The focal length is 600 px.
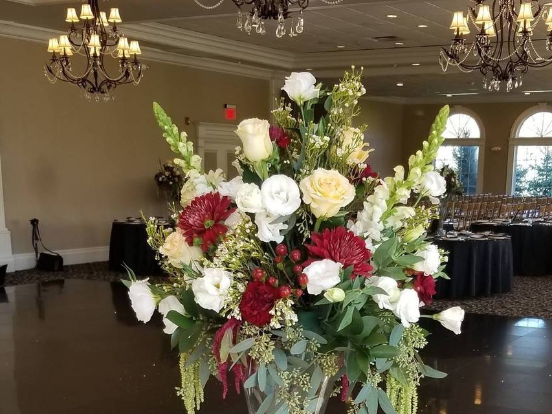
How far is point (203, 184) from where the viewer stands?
1.37 metres

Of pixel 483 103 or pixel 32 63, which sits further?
pixel 483 103

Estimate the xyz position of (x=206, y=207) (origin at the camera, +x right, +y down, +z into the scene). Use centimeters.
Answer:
(-14, 0, 124)

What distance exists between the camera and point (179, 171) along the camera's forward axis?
9.90 metres

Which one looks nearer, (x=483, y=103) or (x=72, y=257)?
(x=72, y=257)

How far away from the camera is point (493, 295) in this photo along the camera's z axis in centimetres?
777

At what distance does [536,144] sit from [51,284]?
1622 cm

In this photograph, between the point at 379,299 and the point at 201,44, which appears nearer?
the point at 379,299

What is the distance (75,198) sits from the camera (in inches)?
405

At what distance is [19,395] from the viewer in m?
4.01

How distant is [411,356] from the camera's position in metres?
1.27

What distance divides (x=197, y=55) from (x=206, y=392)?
920cm

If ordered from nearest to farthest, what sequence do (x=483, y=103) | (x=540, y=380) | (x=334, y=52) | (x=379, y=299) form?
1. (x=379, y=299)
2. (x=540, y=380)
3. (x=334, y=52)
4. (x=483, y=103)

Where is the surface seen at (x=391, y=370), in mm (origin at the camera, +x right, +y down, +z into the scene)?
(245, 345, 1261)

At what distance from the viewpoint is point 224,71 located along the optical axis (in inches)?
510

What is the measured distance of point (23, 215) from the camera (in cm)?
956

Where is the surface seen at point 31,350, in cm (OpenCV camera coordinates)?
(-204, 119, 503)

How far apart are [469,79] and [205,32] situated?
24.3 feet

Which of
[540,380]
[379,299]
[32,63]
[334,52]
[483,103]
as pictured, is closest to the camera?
[379,299]

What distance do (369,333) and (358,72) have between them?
0.54 m

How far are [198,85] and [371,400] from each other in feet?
38.4

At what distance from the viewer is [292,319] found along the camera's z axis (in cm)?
113

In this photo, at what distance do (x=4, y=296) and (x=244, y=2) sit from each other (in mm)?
4644
